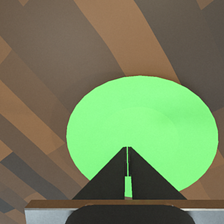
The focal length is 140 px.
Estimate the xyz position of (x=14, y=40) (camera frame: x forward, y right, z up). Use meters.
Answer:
(0.205, -0.133, 0.098)

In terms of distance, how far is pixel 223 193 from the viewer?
266mm

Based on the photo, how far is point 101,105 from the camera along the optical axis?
0.697ft

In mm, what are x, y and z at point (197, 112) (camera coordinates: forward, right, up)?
(188, 116, 0)

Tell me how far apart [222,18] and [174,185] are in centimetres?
25.6

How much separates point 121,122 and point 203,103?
0.117 m

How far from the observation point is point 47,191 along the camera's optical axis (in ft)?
1.120

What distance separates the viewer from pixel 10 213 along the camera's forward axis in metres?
0.407

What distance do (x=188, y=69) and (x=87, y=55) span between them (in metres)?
0.137

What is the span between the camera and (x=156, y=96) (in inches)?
7.62

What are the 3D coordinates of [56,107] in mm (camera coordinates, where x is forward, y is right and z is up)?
(240, -91, 8)

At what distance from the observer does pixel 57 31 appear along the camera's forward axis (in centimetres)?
19.1

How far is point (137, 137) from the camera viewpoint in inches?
9.29

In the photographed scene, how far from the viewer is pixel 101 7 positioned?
171 millimetres

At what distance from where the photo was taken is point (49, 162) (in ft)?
0.979

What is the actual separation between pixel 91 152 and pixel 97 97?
0.108 metres
